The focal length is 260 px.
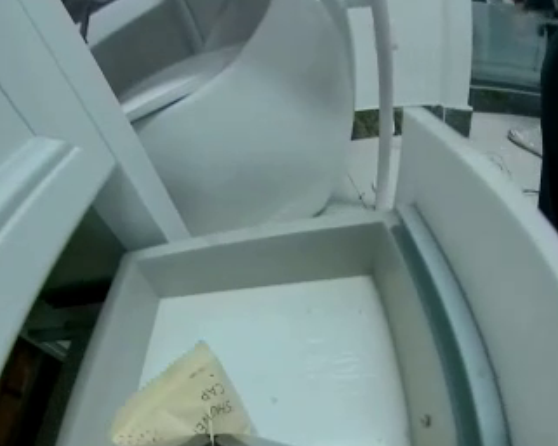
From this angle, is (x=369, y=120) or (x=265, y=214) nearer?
(x=265, y=214)

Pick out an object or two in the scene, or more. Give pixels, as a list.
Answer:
- beige paper packet (186, 403)

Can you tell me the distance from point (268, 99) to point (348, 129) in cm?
21.6

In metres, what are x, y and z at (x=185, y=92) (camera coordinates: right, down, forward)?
(-0.158, -0.249, 0.467)

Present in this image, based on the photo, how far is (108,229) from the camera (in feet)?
0.676

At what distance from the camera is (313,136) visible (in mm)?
591

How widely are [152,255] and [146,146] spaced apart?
0.363 metres

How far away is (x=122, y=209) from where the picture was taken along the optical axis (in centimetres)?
20.2

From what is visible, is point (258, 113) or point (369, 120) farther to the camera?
point (369, 120)

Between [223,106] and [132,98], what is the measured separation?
7.11 inches

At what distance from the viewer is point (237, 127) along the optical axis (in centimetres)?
51.9

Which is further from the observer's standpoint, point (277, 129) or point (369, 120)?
point (369, 120)

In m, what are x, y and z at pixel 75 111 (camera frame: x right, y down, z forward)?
(-0.114, -0.076, 0.130)

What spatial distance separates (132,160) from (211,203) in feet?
1.303

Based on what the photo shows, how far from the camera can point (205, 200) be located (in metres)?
0.580

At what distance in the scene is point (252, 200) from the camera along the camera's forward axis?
0.612m

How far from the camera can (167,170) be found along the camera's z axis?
51.9 cm

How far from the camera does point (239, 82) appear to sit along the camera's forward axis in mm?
485
